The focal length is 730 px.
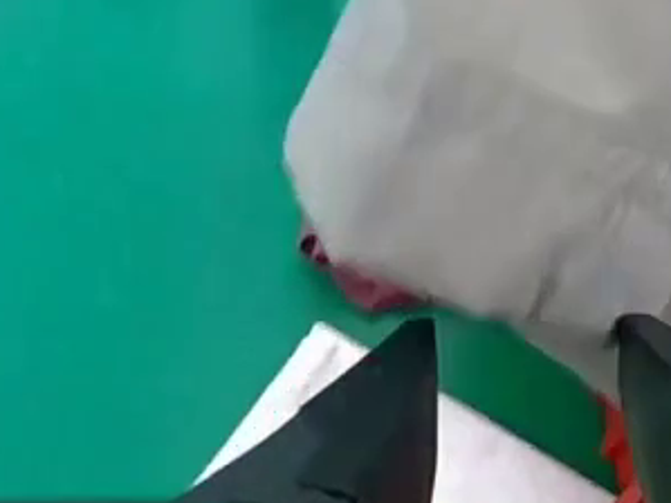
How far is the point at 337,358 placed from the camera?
409mm

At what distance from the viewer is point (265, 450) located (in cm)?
6.9

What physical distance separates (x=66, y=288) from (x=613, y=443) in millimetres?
319

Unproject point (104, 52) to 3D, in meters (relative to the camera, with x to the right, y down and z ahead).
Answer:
(-0.163, -0.143, 0.550)

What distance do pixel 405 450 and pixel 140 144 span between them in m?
0.454

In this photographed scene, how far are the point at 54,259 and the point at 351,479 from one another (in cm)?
42.1

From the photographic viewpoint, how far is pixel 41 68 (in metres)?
0.539

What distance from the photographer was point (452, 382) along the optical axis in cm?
40.5

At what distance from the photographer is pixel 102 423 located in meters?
0.394

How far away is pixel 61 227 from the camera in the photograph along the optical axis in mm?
463

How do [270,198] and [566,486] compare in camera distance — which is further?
[270,198]

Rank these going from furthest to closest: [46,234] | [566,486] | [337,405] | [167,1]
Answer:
[167,1] > [46,234] > [566,486] > [337,405]

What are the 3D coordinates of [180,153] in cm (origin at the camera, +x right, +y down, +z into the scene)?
(-9.9, -6.5, 49.9)

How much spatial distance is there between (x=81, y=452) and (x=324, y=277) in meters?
0.158

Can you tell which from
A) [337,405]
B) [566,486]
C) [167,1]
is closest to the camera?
[337,405]

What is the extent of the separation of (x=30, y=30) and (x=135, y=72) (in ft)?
0.289

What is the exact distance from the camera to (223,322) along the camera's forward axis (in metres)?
0.428

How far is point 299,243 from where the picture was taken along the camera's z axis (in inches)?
17.92

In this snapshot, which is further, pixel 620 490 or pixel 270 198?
pixel 270 198

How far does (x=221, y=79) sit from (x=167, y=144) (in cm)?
7.0

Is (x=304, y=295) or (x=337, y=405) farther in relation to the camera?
(x=304, y=295)

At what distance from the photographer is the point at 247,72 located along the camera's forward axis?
54.4 cm

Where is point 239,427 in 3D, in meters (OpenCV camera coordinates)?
(-0.048, 0.092, 0.393)
